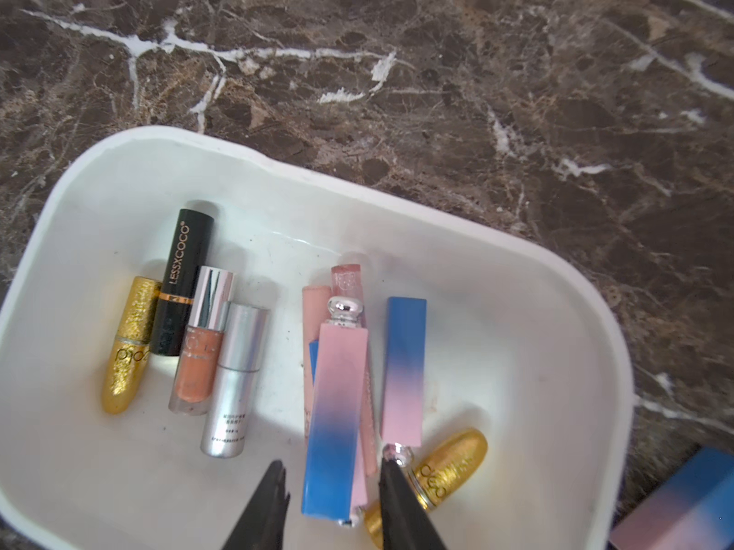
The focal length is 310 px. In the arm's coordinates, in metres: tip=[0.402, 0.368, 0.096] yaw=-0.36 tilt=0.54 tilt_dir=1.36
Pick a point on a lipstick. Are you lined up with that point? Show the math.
Lipstick: at (188, 250)
Spot straight below the gripper: (340, 407)
Offset right in the picture ≈ -0.089 m
Offset up in the picture ≈ 0.068 m
Picture right, in the arm's axes = (cos(yaw), sin(yaw)) = (cos(-0.36), sin(-0.36)) = (0.936, -0.352)
Picture up, in the arm's axes = (-sin(yaw), cos(yaw)) = (0.352, 0.936)
Move = offset right × picture right + offset up × picture up = -0.089 × (0.936, -0.352) + 0.068 × (0.352, 0.936) = (-0.059, 0.095) m
New position = tip + move = (0.402, 0.368) + (-0.059, 0.095) = (0.343, 0.463) m
Length of the move = √((-0.059)² + 0.095²) = 0.112 m
Lined up (within 0.02 m)? 0.112 ≥ 0.02, so no
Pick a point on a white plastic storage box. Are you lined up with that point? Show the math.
White plastic storage box: at (93, 480)
Spot straight below the gripper: (340, 407)
Offset right in the picture ≈ -0.116 m
Offset up in the picture ≈ -0.037 m
Picture right, in the arm's axes = (cos(yaw), sin(yaw)) = (cos(-0.36), sin(-0.36)) = (0.936, -0.352)
Picture up, in the arm's axes = (-sin(yaw), cos(yaw)) = (0.352, 0.936)
Move = offset right × picture right + offset up × picture up = -0.116 × (0.936, -0.352) + (-0.037) × (0.352, 0.936) = (-0.122, 0.006) m
New position = tip + move = (0.402, 0.368) + (-0.122, 0.006) = (0.280, 0.374) m
Length of the move = √((-0.122)² + 0.006²) = 0.122 m
Lined up (within 0.02 m)? 0.122 ≥ 0.02, so no
